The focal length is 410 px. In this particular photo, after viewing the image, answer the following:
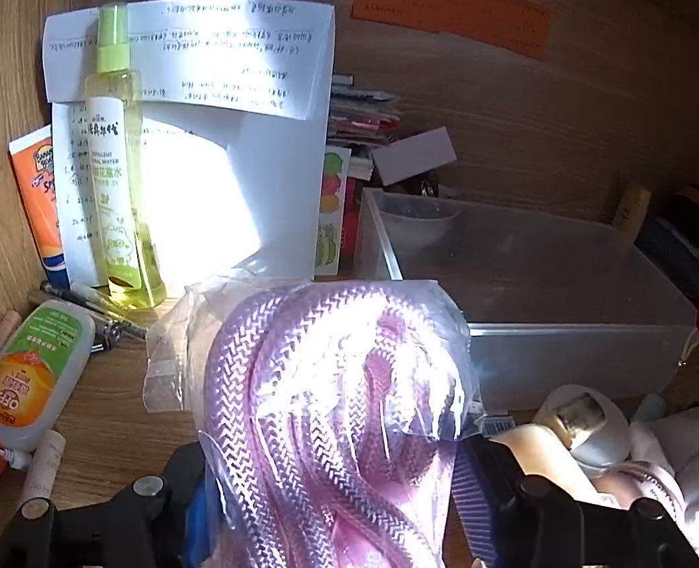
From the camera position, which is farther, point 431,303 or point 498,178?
point 498,178

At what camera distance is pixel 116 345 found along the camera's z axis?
10.02 inches

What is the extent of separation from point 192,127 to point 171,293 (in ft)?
0.45

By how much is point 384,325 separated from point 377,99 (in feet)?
0.91

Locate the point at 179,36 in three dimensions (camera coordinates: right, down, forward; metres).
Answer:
(-0.104, -0.155, 0.205)

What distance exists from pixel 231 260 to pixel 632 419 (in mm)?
343

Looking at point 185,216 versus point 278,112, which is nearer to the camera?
point 278,112

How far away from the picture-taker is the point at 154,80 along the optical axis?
22.4 cm

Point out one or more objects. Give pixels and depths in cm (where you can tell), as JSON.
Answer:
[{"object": "bin", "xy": [544, 299], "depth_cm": 35.4}, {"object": "bagged rope", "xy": [331, 445]}, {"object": "tabletop", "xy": [104, 439], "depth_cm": 19.3}]

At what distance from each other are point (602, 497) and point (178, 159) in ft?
1.10

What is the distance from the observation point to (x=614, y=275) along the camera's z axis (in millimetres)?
332

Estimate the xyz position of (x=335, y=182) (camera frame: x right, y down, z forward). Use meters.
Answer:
(-0.011, -0.081, 0.321)

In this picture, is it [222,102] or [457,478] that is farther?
[222,102]

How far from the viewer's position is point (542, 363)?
21.5cm

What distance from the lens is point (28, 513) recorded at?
0.05 metres

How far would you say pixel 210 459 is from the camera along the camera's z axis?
0.278 ft

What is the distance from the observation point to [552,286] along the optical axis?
1.209ft

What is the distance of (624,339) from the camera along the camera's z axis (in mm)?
207
